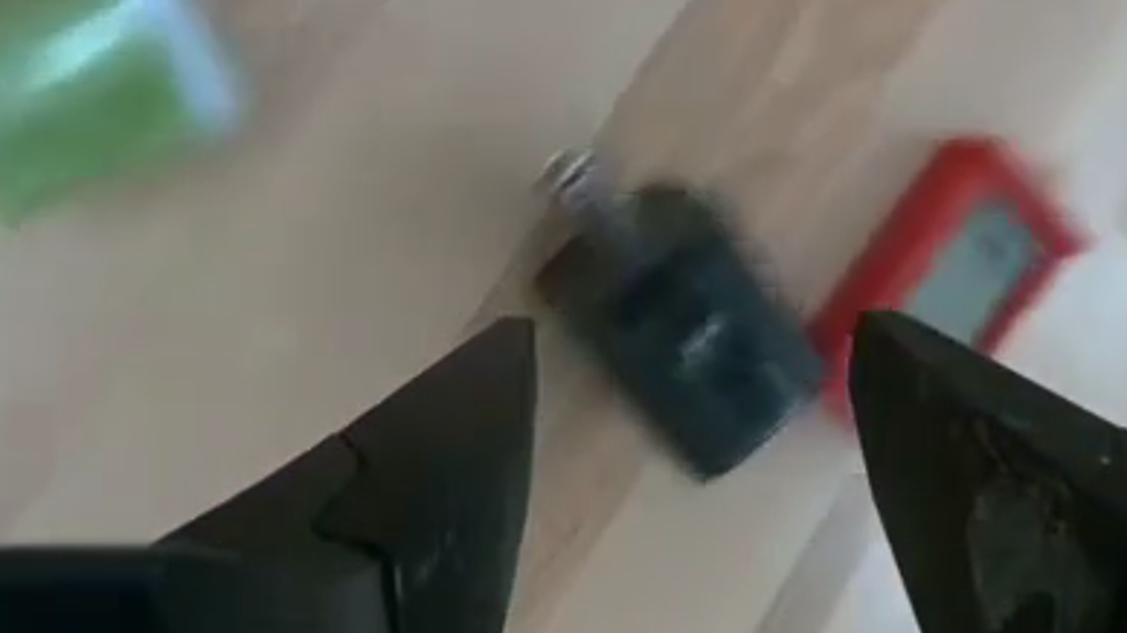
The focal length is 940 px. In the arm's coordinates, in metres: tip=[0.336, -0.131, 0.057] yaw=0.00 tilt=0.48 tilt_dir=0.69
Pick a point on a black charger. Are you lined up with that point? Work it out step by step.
Black charger: at (686, 344)
Where the gripper would land: (589, 302)
Error right in the picture: about 0.014 m
Error up in the picture: about -0.006 m
Picture right, in the arm's axes = (cos(yaw), sin(yaw)) = (cos(0.00), sin(0.00)) = (1.000, 0.000)
Picture up, in the arm's axes = (-sin(yaw), cos(yaw)) = (0.000, 1.000)
Move = error right * picture right + error up * picture up = 0.014 * (1.000, 0.000) + (-0.006) * (0.000, 1.000) = (0.014, -0.006) m
Target = tip + move = (0.336, -0.131) + (0.014, -0.006) = (0.350, -0.137) m
Length of the move = sqrt(0.014^2 + (-0.006)^2) = 0.015 m
Lined up (within 0.02 m)? 0.015 < 0.02, so yes
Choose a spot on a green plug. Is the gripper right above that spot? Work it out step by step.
Green plug: at (62, 82)
Where the gripper would land: (589, 302)
Error right in the picture: about -0.071 m
Error up in the picture: about 0.033 m
Picture right, in the arm's axes = (cos(yaw), sin(yaw)) = (cos(0.00), sin(0.00)) = (1.000, 0.000)
Picture up, in the arm's axes = (-sin(yaw), cos(yaw)) = (0.000, 1.000)
Move = error right * picture right + error up * picture up = -0.071 * (1.000, 0.000) + 0.033 * (0.000, 1.000) = (-0.071, 0.033) m
Target = tip + move = (0.336, -0.131) + (-0.071, 0.033) = (0.265, -0.098) m
Length of the move = sqrt((-0.071)^2 + 0.033^2) = 0.078 m
Lined up (within 0.02 m)? 0.078 >= 0.02, so no
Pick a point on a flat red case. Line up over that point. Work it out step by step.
Flat red case: at (948, 256)
Where the gripper would land: (589, 302)
Error right in the picture: about 0.082 m
Error up in the picture: about 0.002 m
Picture right, in the arm's axes = (cos(yaw), sin(yaw)) = (cos(0.00), sin(0.00)) = (1.000, 0.000)
Picture up, in the arm's axes = (-sin(yaw), cos(yaw)) = (0.000, 1.000)
Move = error right * picture right + error up * picture up = 0.082 * (1.000, 0.000) + 0.002 * (0.000, 1.000) = (0.082, 0.002) m
Target = tip + move = (0.336, -0.131) + (0.082, 0.002) = (0.418, -0.129) m
Length of the move = sqrt(0.082^2 + 0.002^2) = 0.082 m
Lined up to begin with (within 0.02 m)? 0.082 >= 0.02, so no
